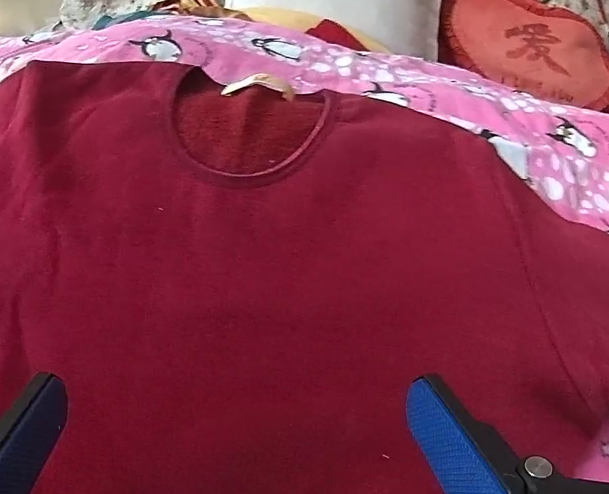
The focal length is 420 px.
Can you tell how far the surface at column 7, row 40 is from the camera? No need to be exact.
Close to 46 centimeters.
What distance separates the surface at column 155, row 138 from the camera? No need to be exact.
Depth: 22 centimeters.
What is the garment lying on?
A pink blanket with penguins and paw prints.
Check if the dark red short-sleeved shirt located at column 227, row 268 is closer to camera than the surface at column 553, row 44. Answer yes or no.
yes
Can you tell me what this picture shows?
A dark red round-necked top is spread out on a pink patterned blanket, with cushions behind it and two blue gripper fingers at the bottom edge.
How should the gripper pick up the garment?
Pinch a fold of fabric gently and lift slowly.
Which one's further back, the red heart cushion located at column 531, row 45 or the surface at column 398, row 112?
I'd go with the red heart cushion located at column 531, row 45.
